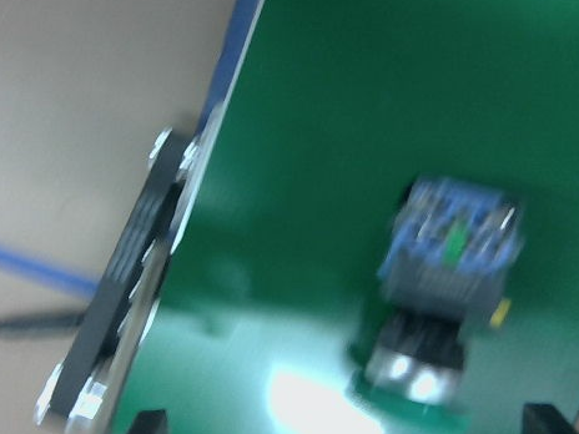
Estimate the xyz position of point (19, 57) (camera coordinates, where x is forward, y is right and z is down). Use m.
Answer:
(0.288, -0.135, -0.079)

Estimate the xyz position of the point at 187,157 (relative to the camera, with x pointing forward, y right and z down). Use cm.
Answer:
(23.8, -4.2, -2.4)

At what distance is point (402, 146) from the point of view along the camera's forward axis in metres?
0.201

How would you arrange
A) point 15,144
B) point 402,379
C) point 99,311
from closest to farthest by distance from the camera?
point 402,379
point 99,311
point 15,144

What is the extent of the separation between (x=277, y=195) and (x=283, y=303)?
3.9 centimetres

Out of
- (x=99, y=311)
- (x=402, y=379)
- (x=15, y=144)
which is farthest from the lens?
(x=15, y=144)

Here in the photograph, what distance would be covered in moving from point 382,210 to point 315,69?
0.180 feet

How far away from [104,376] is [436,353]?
0.132 metres

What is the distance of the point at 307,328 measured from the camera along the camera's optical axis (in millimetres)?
207

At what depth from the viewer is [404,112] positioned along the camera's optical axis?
201mm

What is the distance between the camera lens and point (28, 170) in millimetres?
291

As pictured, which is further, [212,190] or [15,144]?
[15,144]

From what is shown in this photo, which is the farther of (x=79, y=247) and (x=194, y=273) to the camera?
(x=79, y=247)

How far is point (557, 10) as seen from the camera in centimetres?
19.5

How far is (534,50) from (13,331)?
10.72 inches

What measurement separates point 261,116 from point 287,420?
109mm

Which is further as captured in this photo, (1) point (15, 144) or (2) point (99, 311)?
(1) point (15, 144)

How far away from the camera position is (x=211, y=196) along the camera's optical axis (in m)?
0.206

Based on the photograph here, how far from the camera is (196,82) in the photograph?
283 mm

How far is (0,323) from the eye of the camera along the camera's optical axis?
0.297 meters

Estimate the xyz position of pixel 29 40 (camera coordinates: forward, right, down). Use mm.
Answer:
(287, -129, -88)

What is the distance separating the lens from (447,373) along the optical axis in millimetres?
191

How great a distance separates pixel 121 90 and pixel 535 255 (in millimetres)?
204
